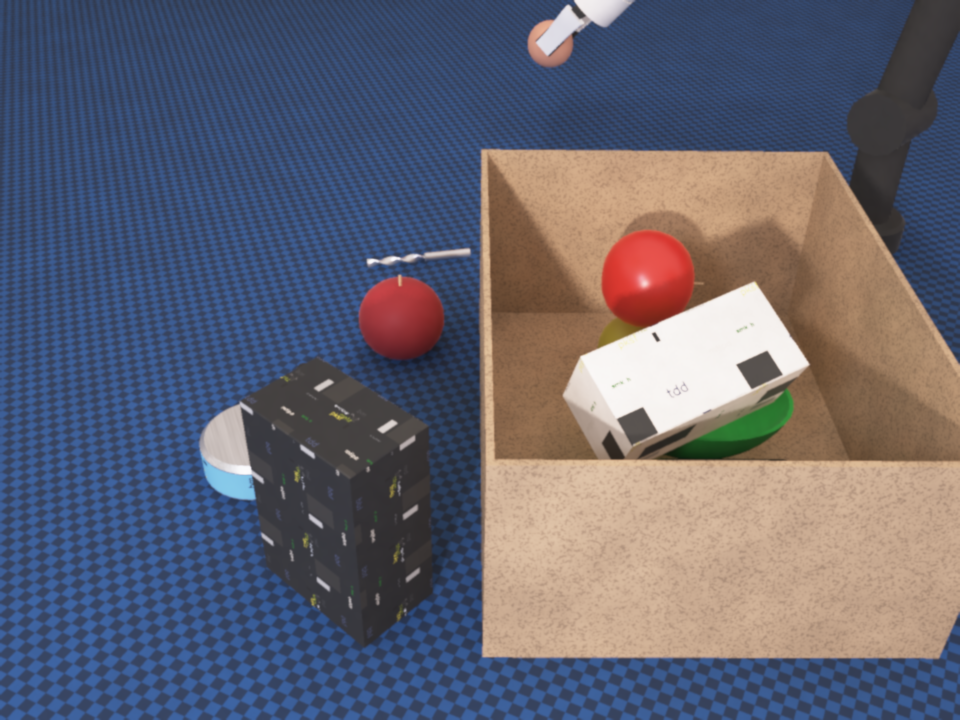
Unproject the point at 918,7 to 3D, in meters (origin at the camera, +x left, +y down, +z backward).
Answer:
(-0.399, -0.321, -0.944)

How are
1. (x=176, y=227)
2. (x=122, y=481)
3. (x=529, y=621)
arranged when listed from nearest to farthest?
(x=529, y=621)
(x=122, y=481)
(x=176, y=227)

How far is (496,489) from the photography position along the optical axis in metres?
0.589

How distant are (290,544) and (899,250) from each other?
74.2 cm

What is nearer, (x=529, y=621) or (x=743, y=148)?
(x=529, y=621)

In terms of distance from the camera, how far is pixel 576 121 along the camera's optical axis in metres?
1.355

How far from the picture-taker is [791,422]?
0.868 m

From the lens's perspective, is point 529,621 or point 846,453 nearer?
point 529,621

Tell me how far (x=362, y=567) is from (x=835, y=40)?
1306mm

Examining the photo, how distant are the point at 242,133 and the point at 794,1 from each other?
3.257 ft

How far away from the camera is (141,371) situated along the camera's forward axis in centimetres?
91.9

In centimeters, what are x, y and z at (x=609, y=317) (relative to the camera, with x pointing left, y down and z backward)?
(-12.3, -4.0, -98.9)

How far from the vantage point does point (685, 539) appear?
61.4 cm

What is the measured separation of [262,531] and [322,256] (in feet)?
1.406

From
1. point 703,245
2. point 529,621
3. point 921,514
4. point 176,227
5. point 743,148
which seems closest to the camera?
point 921,514

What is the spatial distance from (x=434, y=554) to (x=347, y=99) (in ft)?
2.727

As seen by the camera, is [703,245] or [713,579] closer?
[713,579]

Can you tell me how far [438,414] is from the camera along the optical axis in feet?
2.875

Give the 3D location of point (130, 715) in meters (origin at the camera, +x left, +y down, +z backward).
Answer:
(0.216, 0.220, -0.642)

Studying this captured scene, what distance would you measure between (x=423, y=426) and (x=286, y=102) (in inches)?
34.91

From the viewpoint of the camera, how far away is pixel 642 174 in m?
0.907

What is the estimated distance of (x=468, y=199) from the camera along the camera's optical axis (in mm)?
1181

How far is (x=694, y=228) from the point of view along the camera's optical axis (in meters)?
0.940
